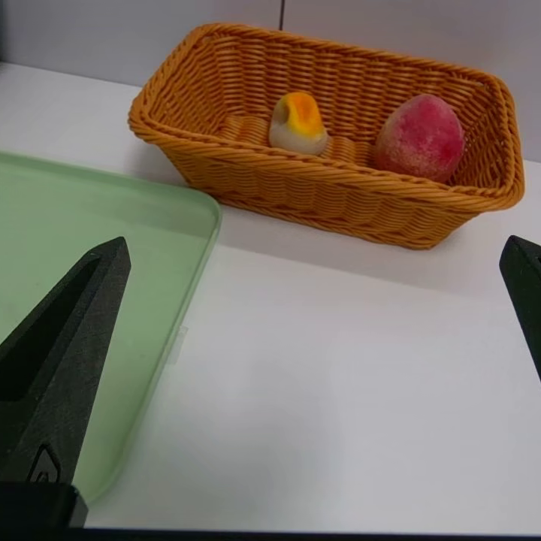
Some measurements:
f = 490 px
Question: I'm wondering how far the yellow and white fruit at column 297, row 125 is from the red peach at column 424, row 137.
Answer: 109 mm

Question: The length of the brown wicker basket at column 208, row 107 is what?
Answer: 291 mm

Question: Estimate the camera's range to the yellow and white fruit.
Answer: 429 mm

